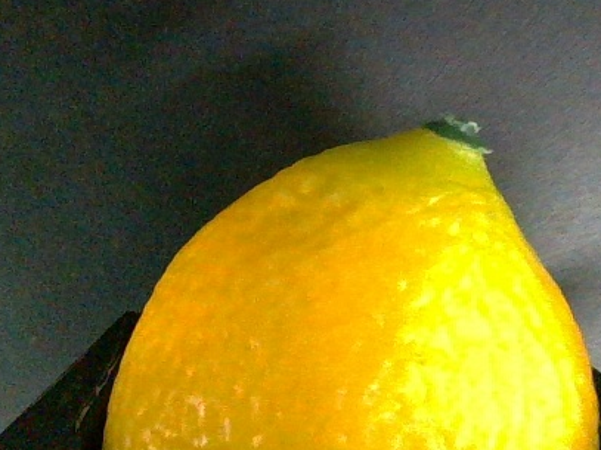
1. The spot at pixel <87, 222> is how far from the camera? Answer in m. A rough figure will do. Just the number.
0.13
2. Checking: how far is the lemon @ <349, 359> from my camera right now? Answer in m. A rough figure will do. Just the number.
0.06
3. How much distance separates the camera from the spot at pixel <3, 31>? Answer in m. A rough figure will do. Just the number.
0.13
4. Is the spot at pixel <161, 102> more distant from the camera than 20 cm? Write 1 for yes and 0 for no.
0
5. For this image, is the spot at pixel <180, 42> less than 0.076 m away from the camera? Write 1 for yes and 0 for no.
0
